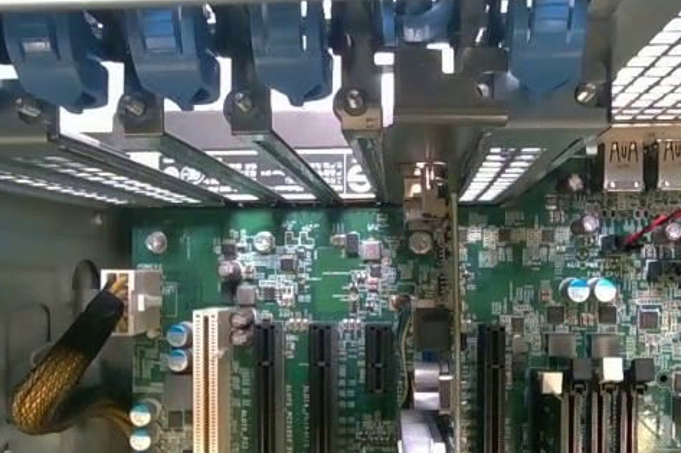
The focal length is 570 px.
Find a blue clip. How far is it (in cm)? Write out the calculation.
Position in the image: (285, 43)
Edges: (253, 58), (327, 48)
Size in pixels = √((327 − 253)² + (58 − 48)²) = 75 px
Actual size ≈ 1.2 cm
Depth = focal length × actual size ÷ size in pixels = 570 × 1.2 ÷ 75 = 9.1 cm
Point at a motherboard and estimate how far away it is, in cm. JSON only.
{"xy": [595, 353], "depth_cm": 20.4}
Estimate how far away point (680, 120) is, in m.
0.170
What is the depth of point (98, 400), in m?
0.201
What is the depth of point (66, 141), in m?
0.112
